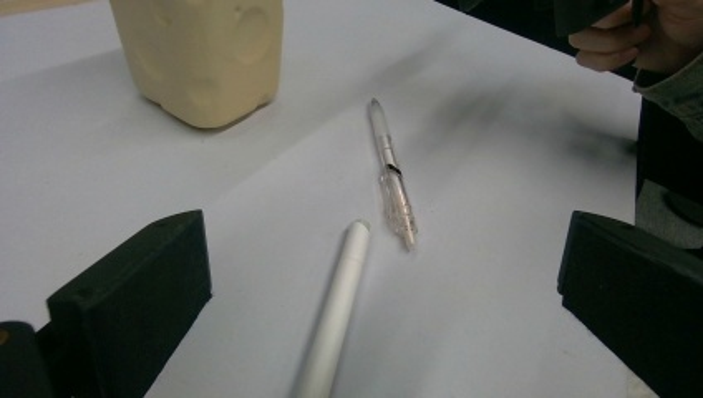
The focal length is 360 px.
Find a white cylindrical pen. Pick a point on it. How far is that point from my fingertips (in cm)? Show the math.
Where the fingertips would meet: at (382, 223), depth: about 11.4 cm
White cylindrical pen: at (325, 349), depth: about 16.0 cm
Forward = object depth - fingertip depth = 16.0 - 11.4 = 4.6 cm
Right of the fingertips: about -2.1 cm
Down from the fingertips: about 5.9 cm
Straight-line distance = sqrt(forward^2 + right^2 + down^2) = sqrt(4.6^2 + (-2.1)^2 + 5.9^2) = 7.8 cm
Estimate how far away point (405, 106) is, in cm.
32.4
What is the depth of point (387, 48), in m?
0.392
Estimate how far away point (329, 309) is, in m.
0.173
